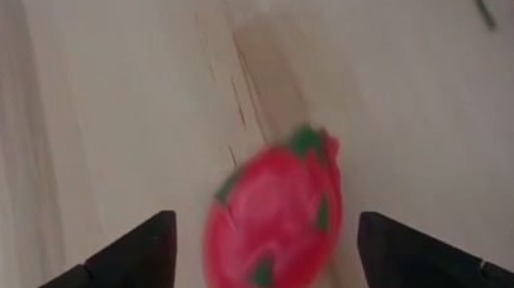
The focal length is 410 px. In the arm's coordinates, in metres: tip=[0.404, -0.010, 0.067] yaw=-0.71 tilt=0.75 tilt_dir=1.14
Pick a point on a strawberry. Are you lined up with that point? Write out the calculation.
Strawberry: pixel (275, 234)
Spot straight below the gripper: (283, 247)
Offset right in the picture ≈ -0.002 m
Offset up in the picture ≈ 0.004 m
Picture right, in the arm's axes = (cos(yaw), sin(yaw)) = (cos(-0.71), sin(-0.71)) = (0.758, -0.652)
Picture up, in the arm's axes = (-sin(yaw), cos(yaw)) = (0.652, 0.758)
Move = offset right · picture right + offset up · picture up = -0.002 · (0.758, -0.652) + 0.004 · (0.652, 0.758) = (0.001, 0.004) m
New position = tip + move = (0.404, -0.010) + (0.001, 0.004) = (0.405, -0.006) m
Distance to move = √(0.001² + 0.004²) = 0.004 m
Lined up (within 0.02 m)? 0.004 < 0.02, so yes
